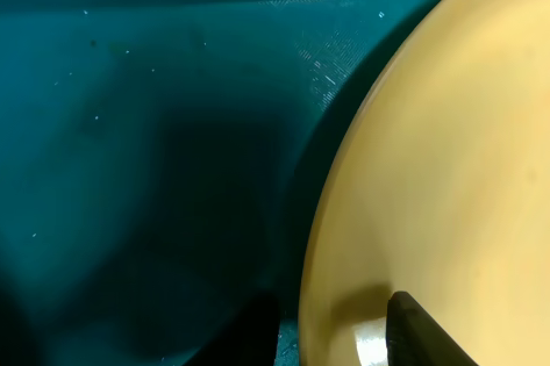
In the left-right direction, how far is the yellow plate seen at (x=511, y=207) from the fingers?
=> I'd say 5 centimeters to the right.
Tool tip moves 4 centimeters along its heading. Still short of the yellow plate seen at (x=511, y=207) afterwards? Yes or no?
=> No
